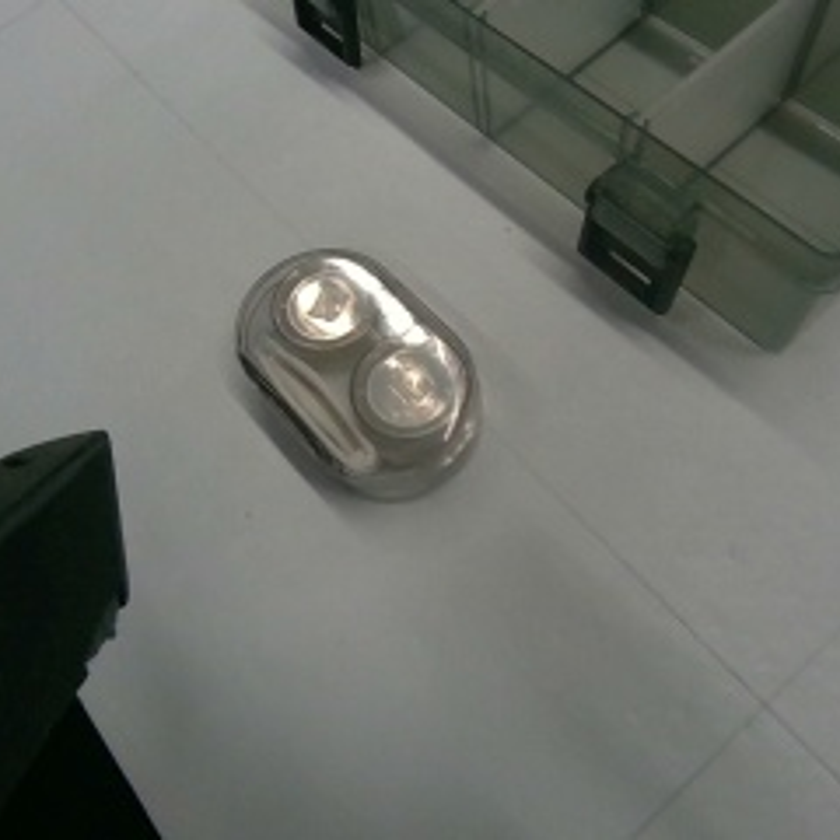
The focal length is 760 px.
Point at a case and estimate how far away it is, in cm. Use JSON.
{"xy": [362, 372], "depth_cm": 16.9}
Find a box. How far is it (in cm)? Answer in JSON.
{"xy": [736, 120], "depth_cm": 18.9}
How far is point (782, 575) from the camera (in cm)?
15.8
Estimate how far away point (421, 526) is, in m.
0.172
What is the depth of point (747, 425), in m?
0.172
